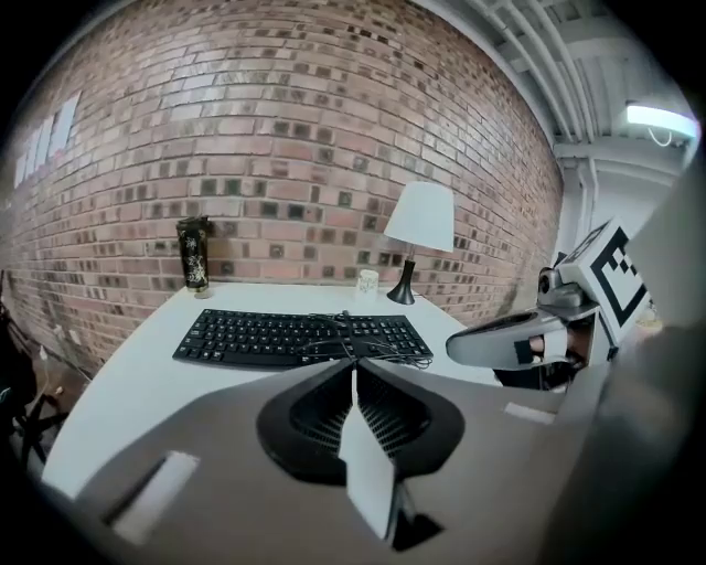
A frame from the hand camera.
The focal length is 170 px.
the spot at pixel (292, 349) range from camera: 244 millimetres
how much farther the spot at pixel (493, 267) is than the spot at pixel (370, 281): 426 millimetres
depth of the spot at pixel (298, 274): 528 millimetres
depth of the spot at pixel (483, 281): 895 millimetres
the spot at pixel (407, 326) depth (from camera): 348 millimetres
